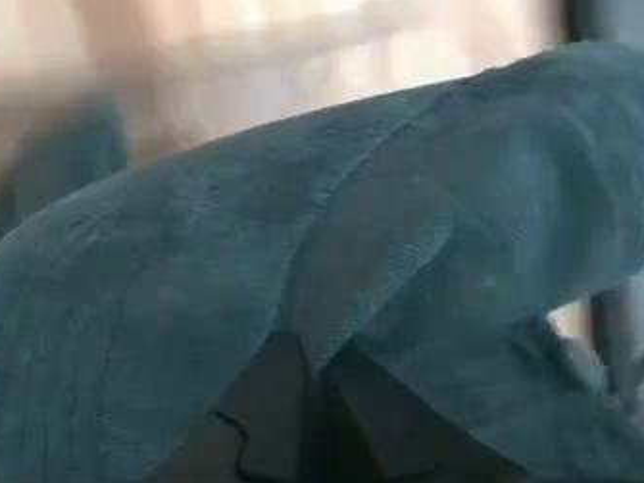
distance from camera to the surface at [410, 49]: 33.5 centimeters
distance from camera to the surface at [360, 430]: 7.2 centimeters
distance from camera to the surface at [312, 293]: 10.7 centimeters
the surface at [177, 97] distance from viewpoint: 27.1 centimeters
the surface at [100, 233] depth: 12.8 centimeters
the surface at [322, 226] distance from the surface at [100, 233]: 4.8 centimeters
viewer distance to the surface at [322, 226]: 11.8 centimeters
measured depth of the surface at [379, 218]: 11.5 centimeters
